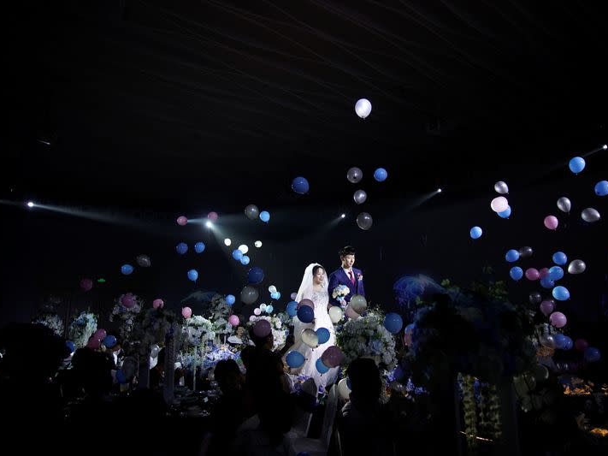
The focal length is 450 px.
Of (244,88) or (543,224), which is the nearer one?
(244,88)

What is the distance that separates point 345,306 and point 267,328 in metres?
1.56

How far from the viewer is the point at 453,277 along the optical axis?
902 cm

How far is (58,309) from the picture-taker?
34.3ft

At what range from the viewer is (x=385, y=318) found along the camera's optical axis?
168 inches

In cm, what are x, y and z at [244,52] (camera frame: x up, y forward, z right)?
(193, 492, -65)

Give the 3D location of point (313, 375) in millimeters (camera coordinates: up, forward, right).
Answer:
(-1929, 5830, 126)

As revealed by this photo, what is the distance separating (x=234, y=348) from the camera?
5811 millimetres

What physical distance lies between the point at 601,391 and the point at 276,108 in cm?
546

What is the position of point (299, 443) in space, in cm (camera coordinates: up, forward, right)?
(-149, 308, -3)

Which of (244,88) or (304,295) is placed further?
(304,295)

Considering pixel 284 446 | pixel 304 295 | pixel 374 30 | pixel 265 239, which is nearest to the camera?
pixel 284 446

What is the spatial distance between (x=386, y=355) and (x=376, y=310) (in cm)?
159

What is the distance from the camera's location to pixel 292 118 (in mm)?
6547

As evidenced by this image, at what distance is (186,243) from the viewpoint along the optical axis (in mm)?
12235

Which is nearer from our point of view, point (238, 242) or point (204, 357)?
point (204, 357)

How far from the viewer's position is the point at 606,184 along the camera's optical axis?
619cm

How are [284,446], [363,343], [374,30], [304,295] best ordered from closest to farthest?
[284,446], [363,343], [374,30], [304,295]

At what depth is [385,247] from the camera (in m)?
10.3

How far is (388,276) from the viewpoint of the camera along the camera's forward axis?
10.1m

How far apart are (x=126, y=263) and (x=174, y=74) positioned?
7.08 m

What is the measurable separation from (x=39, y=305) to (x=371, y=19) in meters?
9.53

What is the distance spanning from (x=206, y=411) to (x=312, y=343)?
6.06 feet
